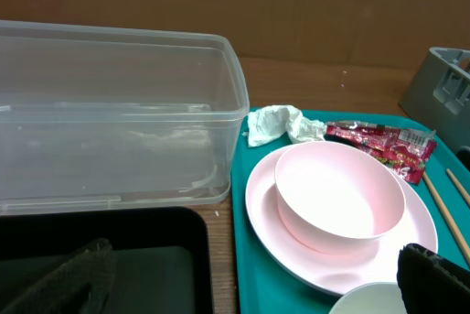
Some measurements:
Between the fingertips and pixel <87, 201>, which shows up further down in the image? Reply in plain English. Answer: In the image, the fingertips appear further down.
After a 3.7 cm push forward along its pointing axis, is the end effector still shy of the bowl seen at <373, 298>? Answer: Yes
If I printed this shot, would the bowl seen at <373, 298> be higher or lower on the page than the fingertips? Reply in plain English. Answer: The bowl seen at <373, 298> is lower in the shot.
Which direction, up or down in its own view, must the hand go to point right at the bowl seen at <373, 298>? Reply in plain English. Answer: Down in the wrist-cam view.
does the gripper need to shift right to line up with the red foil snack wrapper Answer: Yes
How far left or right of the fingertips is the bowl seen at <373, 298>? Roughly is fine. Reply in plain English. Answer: Around 8 cm right.
